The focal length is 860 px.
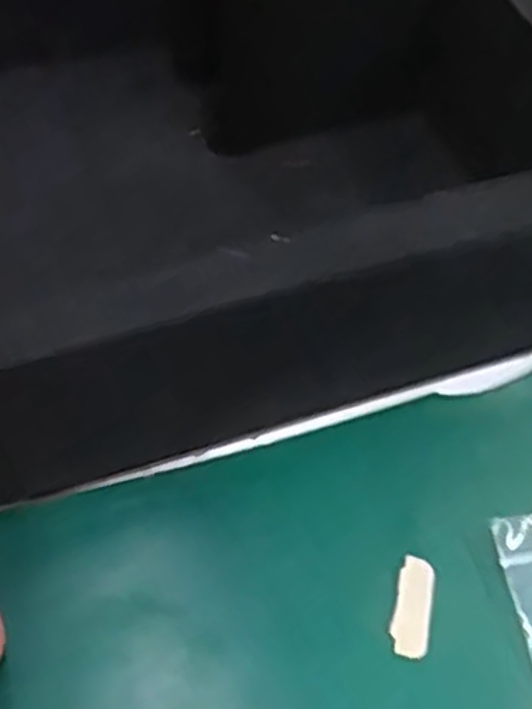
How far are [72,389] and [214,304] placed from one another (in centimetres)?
6.0

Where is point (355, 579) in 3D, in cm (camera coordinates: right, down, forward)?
(3.7, 9.7, 37.5)

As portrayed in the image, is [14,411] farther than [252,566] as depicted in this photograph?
No

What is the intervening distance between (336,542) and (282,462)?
0.141 feet

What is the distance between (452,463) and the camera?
403 mm

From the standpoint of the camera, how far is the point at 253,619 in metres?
0.361

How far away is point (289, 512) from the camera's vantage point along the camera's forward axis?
0.383 metres

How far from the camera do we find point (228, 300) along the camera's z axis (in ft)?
1.006

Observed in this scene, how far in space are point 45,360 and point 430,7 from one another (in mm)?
277

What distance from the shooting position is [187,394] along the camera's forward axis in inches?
14.08

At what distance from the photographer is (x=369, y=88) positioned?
463 millimetres

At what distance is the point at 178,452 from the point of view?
39.5 centimetres

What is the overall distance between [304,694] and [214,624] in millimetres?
45

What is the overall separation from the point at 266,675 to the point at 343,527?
7.2cm

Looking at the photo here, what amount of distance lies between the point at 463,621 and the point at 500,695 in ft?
0.101

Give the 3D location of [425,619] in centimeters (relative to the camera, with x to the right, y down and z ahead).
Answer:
(6.5, 11.1, 37.2)

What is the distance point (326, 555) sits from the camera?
14.86 inches

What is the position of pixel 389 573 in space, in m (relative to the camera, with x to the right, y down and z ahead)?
(0.052, 0.095, 0.378)

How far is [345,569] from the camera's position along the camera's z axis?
0.376 m

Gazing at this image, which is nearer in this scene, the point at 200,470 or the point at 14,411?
the point at 14,411
